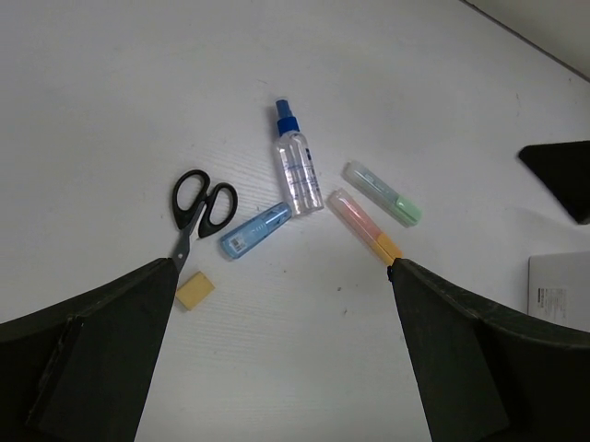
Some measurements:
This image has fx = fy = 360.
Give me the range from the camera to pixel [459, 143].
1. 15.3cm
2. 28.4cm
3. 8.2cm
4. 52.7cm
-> 4
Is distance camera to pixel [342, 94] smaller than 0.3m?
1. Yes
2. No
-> 2
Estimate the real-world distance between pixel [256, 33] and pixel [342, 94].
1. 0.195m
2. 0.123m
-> 2
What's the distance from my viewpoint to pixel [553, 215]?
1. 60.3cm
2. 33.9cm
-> 1
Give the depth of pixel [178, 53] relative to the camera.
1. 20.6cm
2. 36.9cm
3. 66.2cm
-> 2
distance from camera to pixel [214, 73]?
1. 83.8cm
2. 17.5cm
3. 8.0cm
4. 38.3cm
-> 4
